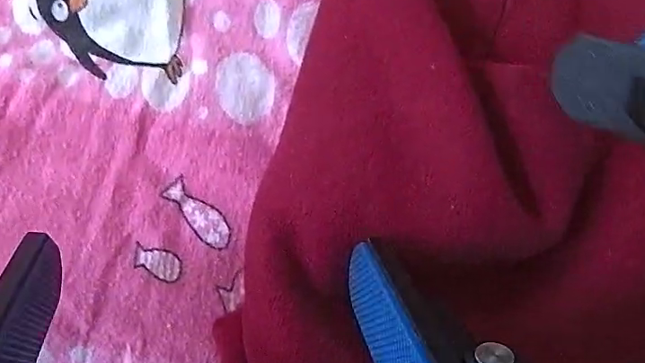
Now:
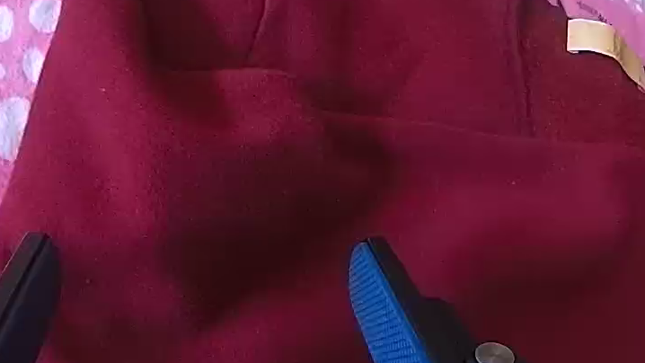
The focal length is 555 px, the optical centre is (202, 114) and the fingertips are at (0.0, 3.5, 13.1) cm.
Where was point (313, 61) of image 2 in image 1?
[554, 42]
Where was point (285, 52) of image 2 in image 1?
[531, 29]
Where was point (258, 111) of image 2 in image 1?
[528, 90]
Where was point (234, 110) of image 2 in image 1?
[509, 88]
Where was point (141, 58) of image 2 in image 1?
[442, 25]
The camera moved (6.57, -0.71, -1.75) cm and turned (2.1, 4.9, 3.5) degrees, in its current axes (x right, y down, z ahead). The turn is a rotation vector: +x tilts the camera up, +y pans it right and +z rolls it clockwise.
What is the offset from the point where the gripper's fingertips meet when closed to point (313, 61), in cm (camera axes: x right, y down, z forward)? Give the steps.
In image 1: (554, 42)
Lens distortion: too large to triangulate
Depth ~ 18.7 cm
Right of the camera = (x - centre x) * depth / focal length = (313 - 202) * 18.7 / 555 = 3.7 cm
Down from the camera = (y - centre y) * depth / focal length = (61 - 114) * 18.7 / 555 = -1.8 cm
From the fingertips = (right, down, depth) - fingertips = (3.7, -1.8, 18.7) - (0.0, 3.5, 13.1) = (3.7, -5.3, 5.6) cm
Would the fingertips close on that exact spot? no
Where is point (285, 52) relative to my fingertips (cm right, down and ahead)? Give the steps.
In image 1: (531, 29)
Lens distortion: too large to triangulate
Depth ~ 18.6 cm
Right of the camera = (x - centre x) * depth / focal length = (285 - 202) * 18.6 / 555 = 2.8 cm
Down from the camera = (y - centre y) * depth / focal length = (52 - 114) * 18.6 / 555 = -2.1 cm
From the fingertips = (right, down, depth) - fingertips = (2.8, -2.1, 18.6) - (0.0, 3.5, 13.1) = (2.8, -5.6, 5.5) cm
Would the fingertips close on that exact spot? no
